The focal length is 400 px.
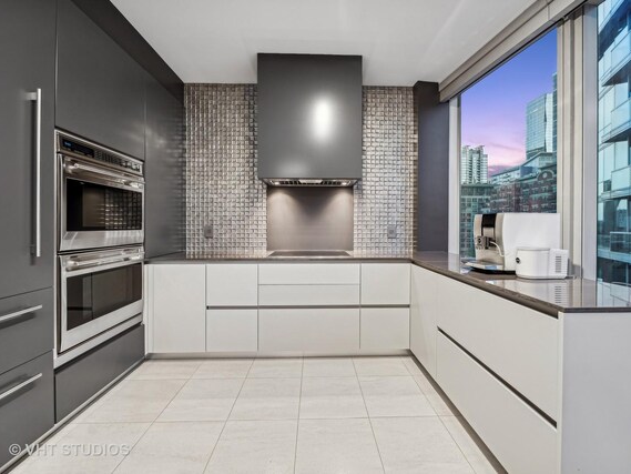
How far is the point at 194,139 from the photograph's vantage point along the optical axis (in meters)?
3.77

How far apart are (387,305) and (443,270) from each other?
937mm

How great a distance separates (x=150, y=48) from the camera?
9.96ft

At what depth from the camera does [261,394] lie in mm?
2541

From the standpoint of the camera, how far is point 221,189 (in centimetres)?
379

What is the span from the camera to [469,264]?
2.44 metres

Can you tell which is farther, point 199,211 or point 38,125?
point 199,211

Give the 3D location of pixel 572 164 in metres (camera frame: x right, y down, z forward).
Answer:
(1.38, -0.39, 2.13)

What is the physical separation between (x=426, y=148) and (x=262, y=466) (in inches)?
115

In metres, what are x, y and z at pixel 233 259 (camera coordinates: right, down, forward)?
(-0.64, 0.17, 3.15)

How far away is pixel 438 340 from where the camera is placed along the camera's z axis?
97.5 inches

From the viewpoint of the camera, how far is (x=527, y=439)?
4.77 ft

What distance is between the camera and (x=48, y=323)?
1932 millimetres

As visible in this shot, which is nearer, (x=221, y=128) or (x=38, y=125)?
(x=38, y=125)

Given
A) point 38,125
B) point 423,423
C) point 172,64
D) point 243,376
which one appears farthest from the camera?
point 172,64

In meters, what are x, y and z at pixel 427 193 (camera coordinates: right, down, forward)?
(1.03, -0.40, 3.69)

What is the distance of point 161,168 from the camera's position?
3314 mm

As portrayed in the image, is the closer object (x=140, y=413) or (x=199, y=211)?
(x=140, y=413)

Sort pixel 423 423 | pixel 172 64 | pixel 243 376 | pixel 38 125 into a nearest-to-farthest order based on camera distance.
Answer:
1. pixel 38 125
2. pixel 423 423
3. pixel 243 376
4. pixel 172 64

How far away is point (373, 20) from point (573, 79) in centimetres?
125

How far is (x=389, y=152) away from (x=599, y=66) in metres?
1.90

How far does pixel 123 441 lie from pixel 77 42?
2.03 meters

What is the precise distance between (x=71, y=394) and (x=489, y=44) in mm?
3402
